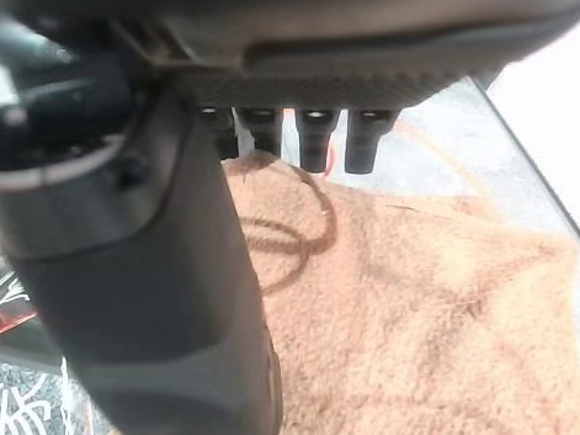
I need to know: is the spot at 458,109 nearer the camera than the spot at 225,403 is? no
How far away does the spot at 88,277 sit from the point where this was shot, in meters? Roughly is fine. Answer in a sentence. Its depth is about 0.05 m.
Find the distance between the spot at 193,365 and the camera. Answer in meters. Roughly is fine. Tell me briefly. About 0.06 m.
